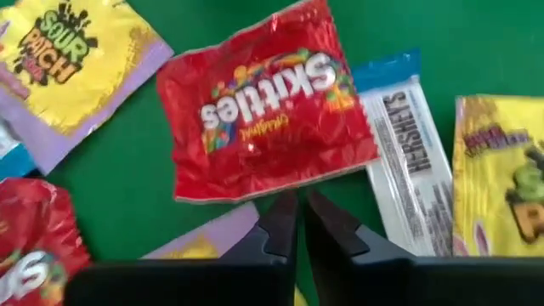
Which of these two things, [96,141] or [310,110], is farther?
[96,141]

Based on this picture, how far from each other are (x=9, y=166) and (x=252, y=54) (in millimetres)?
127

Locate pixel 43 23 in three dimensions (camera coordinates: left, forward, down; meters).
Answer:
(0.118, 0.138, -0.066)

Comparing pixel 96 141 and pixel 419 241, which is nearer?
pixel 419 241

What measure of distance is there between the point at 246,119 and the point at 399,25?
76 millimetres

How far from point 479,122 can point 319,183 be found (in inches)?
2.43

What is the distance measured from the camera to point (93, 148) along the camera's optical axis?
0.430 feet

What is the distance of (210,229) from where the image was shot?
4.42 inches

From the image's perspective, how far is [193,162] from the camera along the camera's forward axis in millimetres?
117

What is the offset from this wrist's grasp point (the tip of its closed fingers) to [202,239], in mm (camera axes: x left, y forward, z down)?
(41, 3, 16)

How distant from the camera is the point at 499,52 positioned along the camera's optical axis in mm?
109

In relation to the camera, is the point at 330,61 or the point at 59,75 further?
the point at 59,75

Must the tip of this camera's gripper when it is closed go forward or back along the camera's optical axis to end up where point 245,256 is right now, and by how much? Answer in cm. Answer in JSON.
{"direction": "back", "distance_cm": 5.1}

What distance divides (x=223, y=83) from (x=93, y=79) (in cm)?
6.9

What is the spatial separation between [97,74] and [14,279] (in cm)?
9.5

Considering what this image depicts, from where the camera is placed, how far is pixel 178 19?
0.133 meters

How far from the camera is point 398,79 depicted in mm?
107

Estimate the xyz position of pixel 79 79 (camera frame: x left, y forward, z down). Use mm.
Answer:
(95, 132, -36)

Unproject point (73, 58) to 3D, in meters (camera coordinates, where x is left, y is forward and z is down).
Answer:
(0.099, 0.134, -0.047)

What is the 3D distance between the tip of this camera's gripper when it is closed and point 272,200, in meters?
0.014

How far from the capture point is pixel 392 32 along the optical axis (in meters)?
0.116

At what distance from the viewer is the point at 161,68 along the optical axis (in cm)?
13.1

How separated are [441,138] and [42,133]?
178 millimetres

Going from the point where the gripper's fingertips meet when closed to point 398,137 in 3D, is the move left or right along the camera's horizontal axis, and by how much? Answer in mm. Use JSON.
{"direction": "right", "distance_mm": 35}

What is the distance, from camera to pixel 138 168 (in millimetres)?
126
